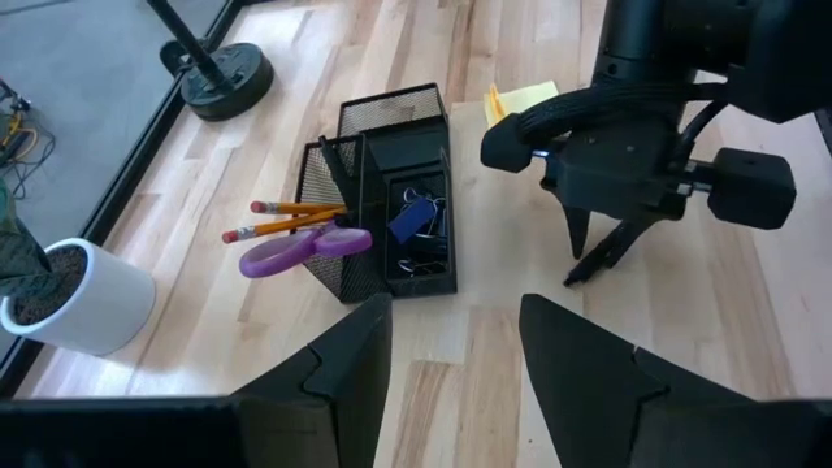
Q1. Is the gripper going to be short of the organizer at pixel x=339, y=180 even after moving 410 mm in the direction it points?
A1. No.

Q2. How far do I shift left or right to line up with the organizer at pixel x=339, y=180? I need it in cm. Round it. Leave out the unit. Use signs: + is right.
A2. -8

